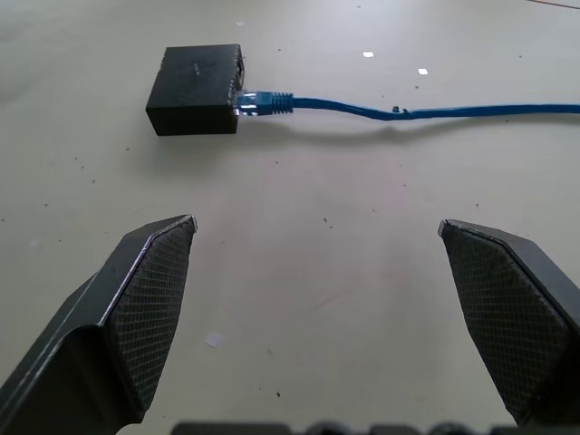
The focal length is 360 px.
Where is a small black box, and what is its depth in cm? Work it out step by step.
Pixel: (198, 82)
Endpoints: (152, 91), (241, 88)
Apparent size = √((241 - 152)² + (91 - 88)²) = 89 px
Physical size ≈ 4.9 cm
Depth = focal length × physical size / apparent size = 360 × 4.9 / 89 = 19.8 cm
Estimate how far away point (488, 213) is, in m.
0.15
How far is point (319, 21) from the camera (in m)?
0.26
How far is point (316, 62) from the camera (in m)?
0.23
